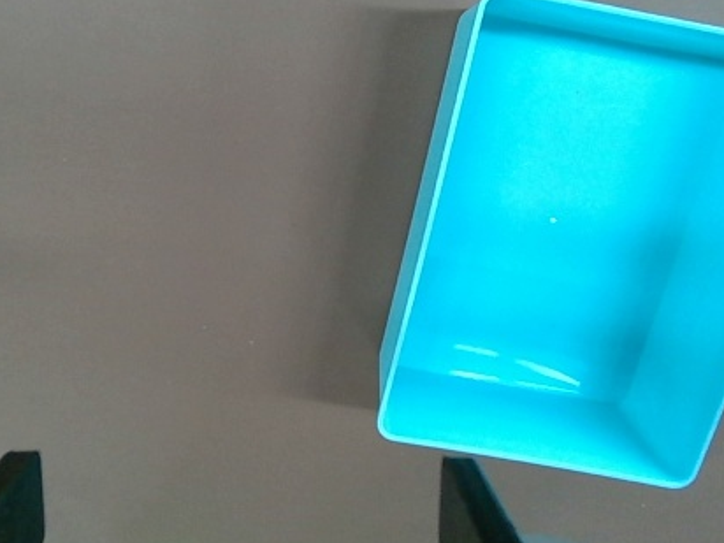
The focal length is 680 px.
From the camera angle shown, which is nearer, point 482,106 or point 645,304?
point 482,106

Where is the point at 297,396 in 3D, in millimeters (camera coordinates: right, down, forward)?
(-58, 109, 605)

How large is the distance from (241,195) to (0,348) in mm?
256

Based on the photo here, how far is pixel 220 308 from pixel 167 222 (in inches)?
3.39

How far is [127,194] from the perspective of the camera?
20.97 inches

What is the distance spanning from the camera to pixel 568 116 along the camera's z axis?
0.537 metres

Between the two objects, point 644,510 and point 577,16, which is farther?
point 644,510

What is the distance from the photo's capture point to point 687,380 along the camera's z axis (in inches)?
20.97

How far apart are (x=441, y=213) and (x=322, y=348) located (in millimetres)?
154

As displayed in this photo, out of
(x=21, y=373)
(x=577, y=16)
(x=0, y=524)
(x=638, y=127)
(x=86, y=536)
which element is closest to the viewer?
(x=0, y=524)

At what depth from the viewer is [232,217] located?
0.546 metres

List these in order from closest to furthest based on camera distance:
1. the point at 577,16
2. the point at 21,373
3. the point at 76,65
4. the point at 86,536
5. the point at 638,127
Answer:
the point at 577,16
the point at 76,65
the point at 638,127
the point at 21,373
the point at 86,536

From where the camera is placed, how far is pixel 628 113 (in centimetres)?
53.9

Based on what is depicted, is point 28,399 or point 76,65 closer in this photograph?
point 76,65

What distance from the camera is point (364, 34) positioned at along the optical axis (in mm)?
505

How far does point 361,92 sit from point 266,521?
15.86 inches

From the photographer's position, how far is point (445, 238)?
1.854 feet

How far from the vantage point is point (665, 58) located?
1.729ft

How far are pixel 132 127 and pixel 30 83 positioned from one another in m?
0.086

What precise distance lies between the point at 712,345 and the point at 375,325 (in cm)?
24.9

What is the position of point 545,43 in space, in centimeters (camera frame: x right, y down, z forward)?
(13.8, -17.3, 51.7)

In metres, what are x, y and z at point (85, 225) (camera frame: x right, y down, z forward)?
(-0.228, -0.037, 0.539)

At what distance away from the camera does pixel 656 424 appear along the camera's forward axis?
0.563m
